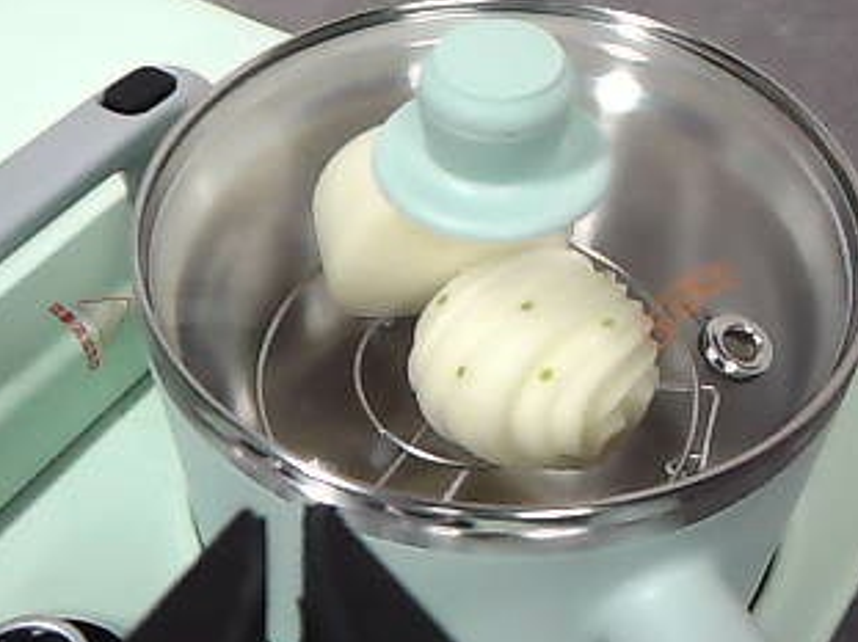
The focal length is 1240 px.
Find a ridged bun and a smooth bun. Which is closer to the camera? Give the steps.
Ridged bun: at (533, 359), depth ~ 27.1 cm
Smooth bun: at (368, 224), depth ~ 30.7 cm
Compare the depths: 27.1 < 30.7
Closer: ridged bun
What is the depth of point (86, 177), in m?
0.319
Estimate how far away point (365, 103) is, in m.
0.322
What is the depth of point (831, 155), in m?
0.270
